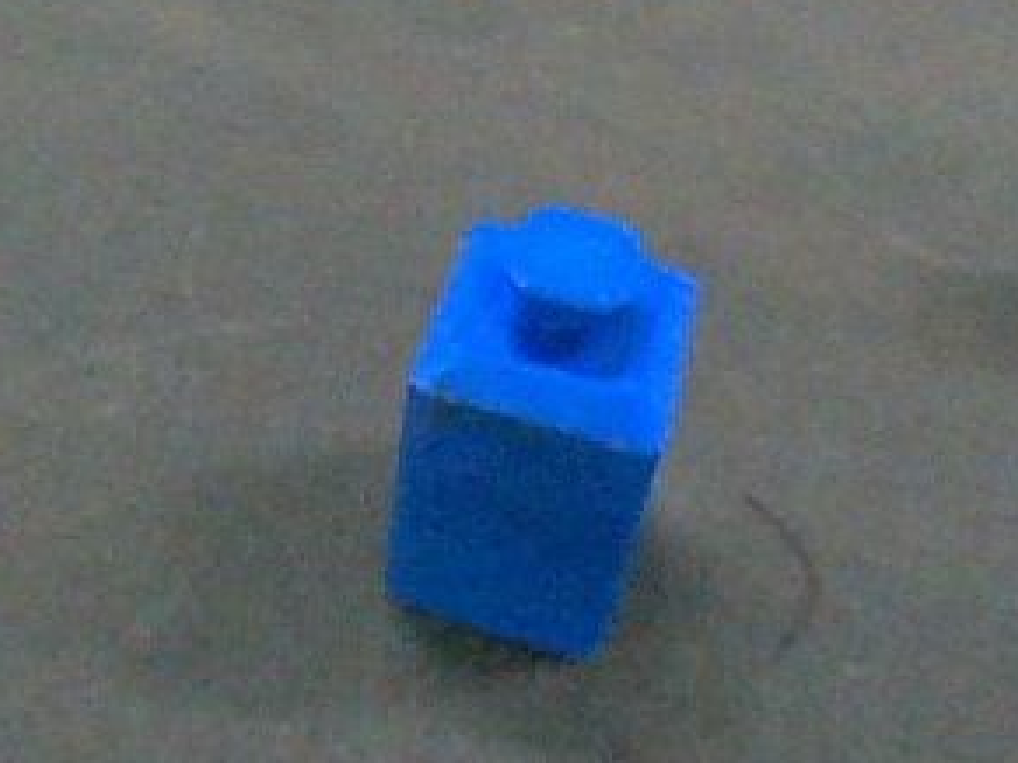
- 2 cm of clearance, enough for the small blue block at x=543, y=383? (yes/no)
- no
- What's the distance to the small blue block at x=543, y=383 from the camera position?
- I'd estimate 25.1 cm.
